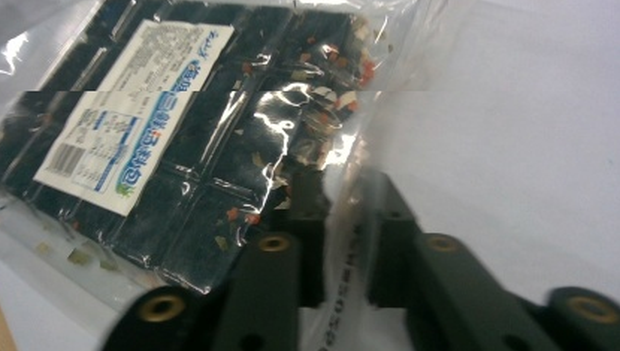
Q1. Estimate, in the real 3D scene, the distance from the point at (15, 172) to the point at (402, 178). Report lengths in cm. Tell me briefly.
A1. I'd say 18 cm.

Q2. From the camera's point of view, is the point at (15, 172) or the point at (139, 226) farther away? Tell me briefly.
A2. The more distant is the point at (15, 172).

Q3. Distance from the point at (420, 94) to the point at (139, 226) (cm)? Tell me briefly.
A3. Approximately 12 cm.

Q4. Determine the additional camera distance of the point at (523, 147) over the point at (434, 272). Report lengths in cm. Tell me briefly.
A4. That's about 5 cm.

Q5. So how far away from us is the point at (420, 94) in this picture (cm)? Tell me briefly.
A5. The point at (420, 94) sits about 13 cm away.

